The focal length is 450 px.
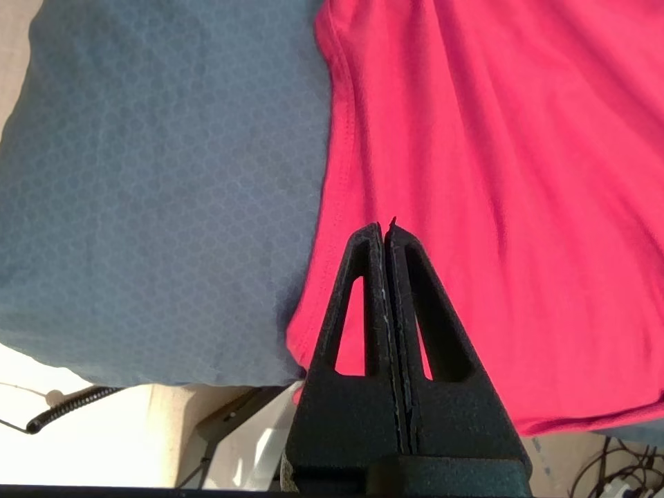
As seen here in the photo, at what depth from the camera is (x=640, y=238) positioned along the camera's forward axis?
0.343 metres

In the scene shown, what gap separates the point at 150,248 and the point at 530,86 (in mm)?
251

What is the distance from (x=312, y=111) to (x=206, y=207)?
73 mm

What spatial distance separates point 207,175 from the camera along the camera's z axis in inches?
8.74

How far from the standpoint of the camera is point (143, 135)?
214mm

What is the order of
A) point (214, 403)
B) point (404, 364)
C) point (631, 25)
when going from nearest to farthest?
1. point (404, 364)
2. point (631, 25)
3. point (214, 403)

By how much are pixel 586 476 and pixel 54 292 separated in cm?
115.9

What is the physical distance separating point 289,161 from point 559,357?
24.5 cm

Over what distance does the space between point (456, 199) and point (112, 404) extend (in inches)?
27.12

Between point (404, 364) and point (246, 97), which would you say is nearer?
point (404, 364)

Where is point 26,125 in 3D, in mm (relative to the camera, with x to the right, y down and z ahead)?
(-147, -60, 220)

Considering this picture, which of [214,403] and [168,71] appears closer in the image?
[168,71]

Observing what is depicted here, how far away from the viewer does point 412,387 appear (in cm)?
8.0

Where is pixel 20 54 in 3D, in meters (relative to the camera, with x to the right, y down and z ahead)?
(-0.428, -0.267, 0.628)

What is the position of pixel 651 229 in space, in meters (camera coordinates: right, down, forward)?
(0.252, -0.015, 0.346)

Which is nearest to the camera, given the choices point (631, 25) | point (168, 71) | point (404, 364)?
point (404, 364)

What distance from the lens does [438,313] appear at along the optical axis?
100 millimetres

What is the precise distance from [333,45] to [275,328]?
15.2cm

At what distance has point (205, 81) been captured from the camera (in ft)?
0.719

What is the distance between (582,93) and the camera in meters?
0.309

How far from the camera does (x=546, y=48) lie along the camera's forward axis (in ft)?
0.957

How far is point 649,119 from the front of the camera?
0.339m
